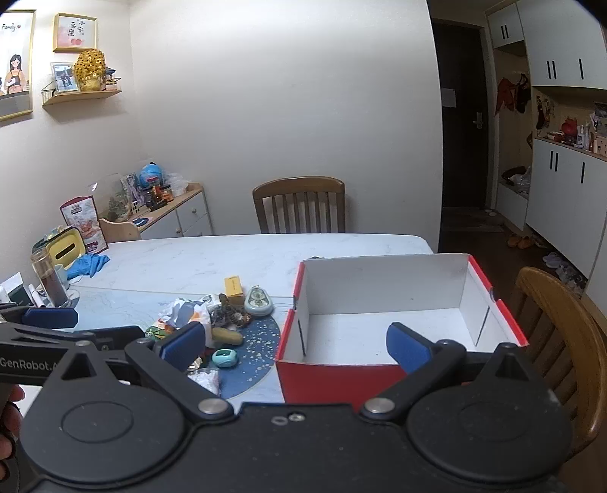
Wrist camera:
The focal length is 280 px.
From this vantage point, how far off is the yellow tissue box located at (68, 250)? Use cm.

78.5

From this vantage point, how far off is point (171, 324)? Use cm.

43.4

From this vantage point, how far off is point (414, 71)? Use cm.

105.2

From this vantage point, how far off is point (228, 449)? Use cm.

4.3

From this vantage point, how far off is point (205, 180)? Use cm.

148.7

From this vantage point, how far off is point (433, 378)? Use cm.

6.6

